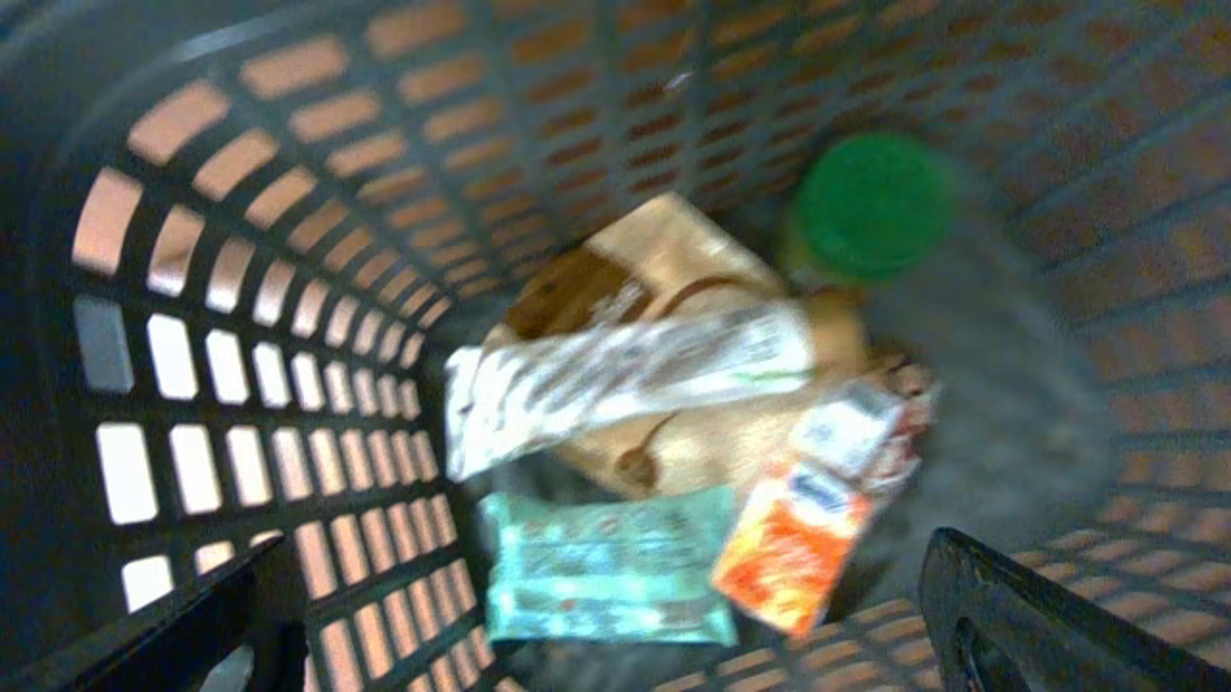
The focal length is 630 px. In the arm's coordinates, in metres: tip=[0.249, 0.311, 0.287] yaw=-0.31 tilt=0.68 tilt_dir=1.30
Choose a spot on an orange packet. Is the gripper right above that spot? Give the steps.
Orange packet: at (804, 516)
Spot straight below the gripper: (626, 511)
Gap right in the picture ≈ 0.091 m
Gap up in the picture ≈ -0.001 m
Picture right, in the arm's axes = (cos(yaw), sin(yaw)) = (cos(-0.31), sin(-0.31)) = (0.952, -0.305)
Picture up, in the arm's axes = (-sin(yaw), cos(yaw)) = (0.305, 0.952)
Move = gap right × picture right + gap up × picture up = 0.091 × (0.952, -0.305) + (-0.001) × (0.305, 0.952) = (0.086, -0.029) m
New position = tip + move = (0.249, 0.311) + (0.086, -0.029) = (0.335, 0.282) m
Distance to move = √(0.086² + (-0.029)²) = 0.091 m
Lined up (within 0.02 m)? 0.091 ≥ 0.02, so no
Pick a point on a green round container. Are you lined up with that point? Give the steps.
Green round container: at (870, 214)
Spot straight below the gripper: (626, 511)
Gap right in the picture ≈ 0.117 m
Gap up in the picture ≈ 0.142 m
Picture right, in the arm's axes = (cos(yaw), sin(yaw)) = (cos(-0.31), sin(-0.31)) = (0.952, -0.305)
Picture up, in the arm's axes = (-sin(yaw), cos(yaw)) = (0.305, 0.952)
Move = gap right × picture right + gap up × picture up = 0.117 × (0.952, -0.305) + 0.142 × (0.305, 0.952) = (0.155, 0.099) m
New position = tip + move = (0.249, 0.311) + (0.155, 0.099) = (0.404, 0.410) m
Distance to move = √(0.155² + 0.099²) = 0.184 m
Lined up (within 0.02 m)? 0.184 ≥ 0.02, so no
